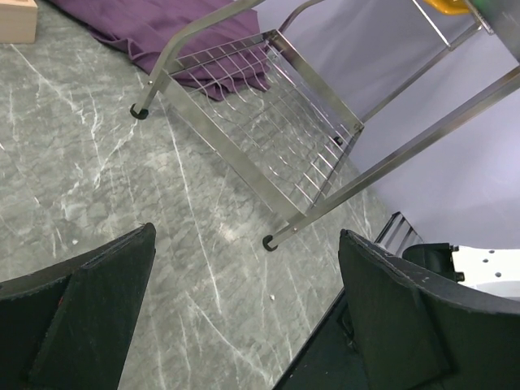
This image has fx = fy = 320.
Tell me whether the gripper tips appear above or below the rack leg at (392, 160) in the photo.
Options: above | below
below
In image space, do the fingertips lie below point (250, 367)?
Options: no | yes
no
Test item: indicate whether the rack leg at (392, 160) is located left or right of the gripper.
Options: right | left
right
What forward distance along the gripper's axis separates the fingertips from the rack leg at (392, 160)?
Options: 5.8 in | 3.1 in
5.8 in
